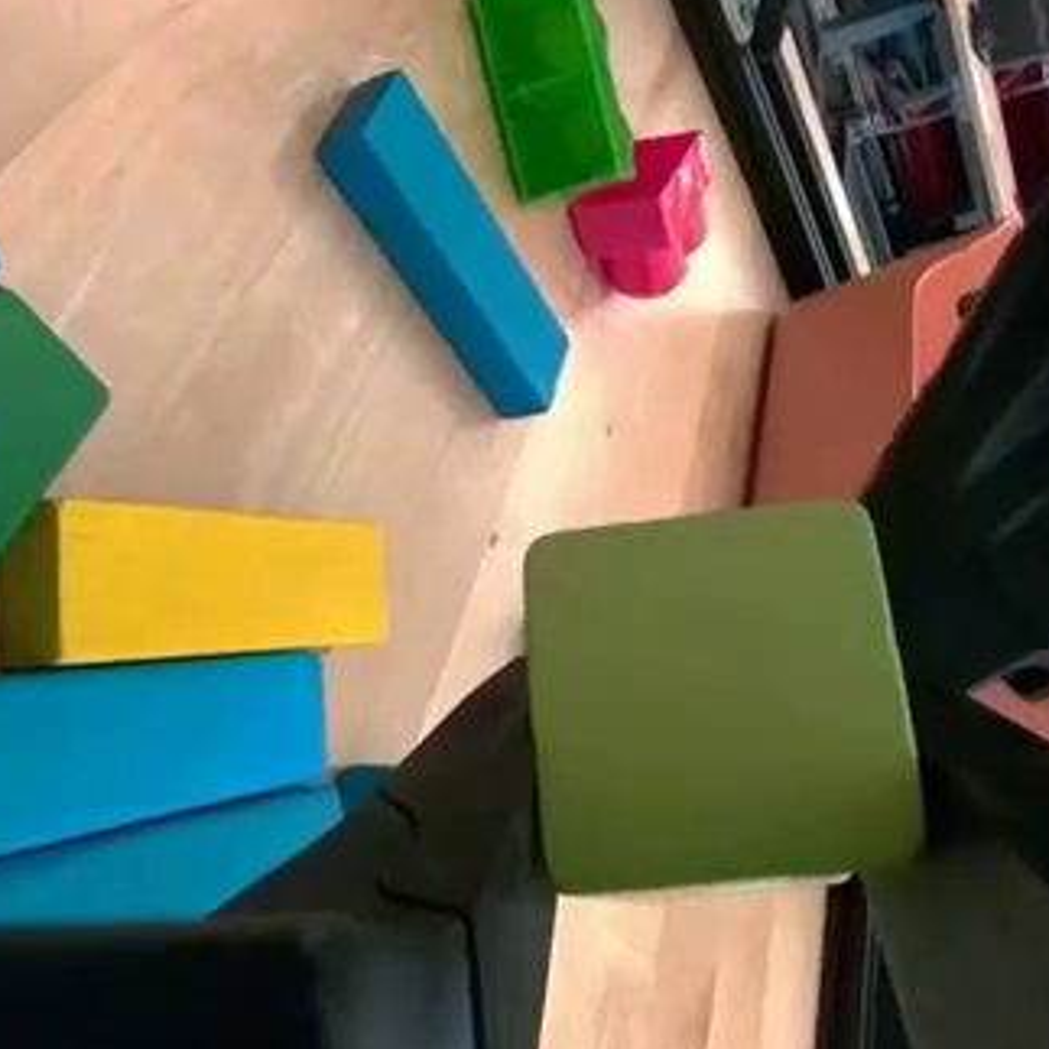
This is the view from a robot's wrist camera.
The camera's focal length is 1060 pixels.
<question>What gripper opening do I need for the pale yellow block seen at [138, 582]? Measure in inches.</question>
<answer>It's about 0.9 in across.</answer>
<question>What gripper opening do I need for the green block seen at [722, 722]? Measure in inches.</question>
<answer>It's about 1.2 in across.</answer>
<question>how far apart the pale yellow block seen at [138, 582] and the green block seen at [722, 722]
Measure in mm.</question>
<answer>It comes to 116 mm.</answer>
